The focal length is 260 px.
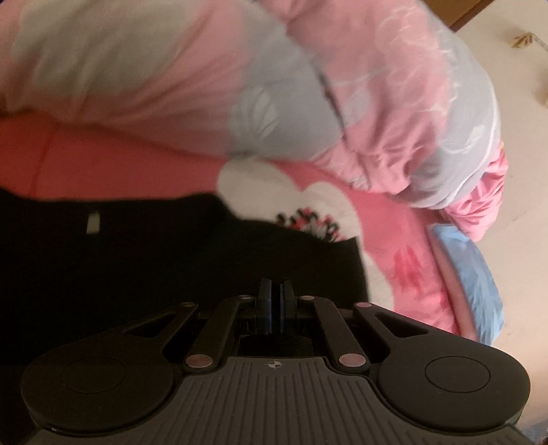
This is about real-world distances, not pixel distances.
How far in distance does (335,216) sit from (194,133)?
18.7 cm

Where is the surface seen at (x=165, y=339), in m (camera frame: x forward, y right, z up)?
(0.067, -0.032, -0.035)

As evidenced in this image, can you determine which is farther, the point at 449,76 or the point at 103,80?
the point at 449,76

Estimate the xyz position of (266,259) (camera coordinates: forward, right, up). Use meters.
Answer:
(0.203, -0.006, -0.029)

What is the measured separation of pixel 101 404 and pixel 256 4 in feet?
0.784

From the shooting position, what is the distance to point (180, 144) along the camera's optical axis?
19.0cm

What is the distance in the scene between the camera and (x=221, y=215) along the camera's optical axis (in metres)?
0.195

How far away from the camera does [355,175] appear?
33.0 cm

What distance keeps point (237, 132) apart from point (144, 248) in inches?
4.30

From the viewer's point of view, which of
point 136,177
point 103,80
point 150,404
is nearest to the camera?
point 150,404

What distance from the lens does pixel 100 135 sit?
0.165 m

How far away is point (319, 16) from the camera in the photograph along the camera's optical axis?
172 millimetres

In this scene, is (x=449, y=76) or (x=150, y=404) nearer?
(x=150, y=404)

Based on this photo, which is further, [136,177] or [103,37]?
[136,177]

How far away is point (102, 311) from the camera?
0.392ft

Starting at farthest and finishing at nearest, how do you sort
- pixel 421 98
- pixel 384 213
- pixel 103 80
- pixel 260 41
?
pixel 384 213
pixel 421 98
pixel 260 41
pixel 103 80

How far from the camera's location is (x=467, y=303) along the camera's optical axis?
0.366 meters

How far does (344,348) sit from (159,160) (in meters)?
0.190

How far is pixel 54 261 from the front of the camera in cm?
11.2

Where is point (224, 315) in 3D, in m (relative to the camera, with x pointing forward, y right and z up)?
(0.089, -0.018, -0.034)

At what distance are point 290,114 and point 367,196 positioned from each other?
0.218 m

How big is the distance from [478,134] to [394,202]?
0.203m

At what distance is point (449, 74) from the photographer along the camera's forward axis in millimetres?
187
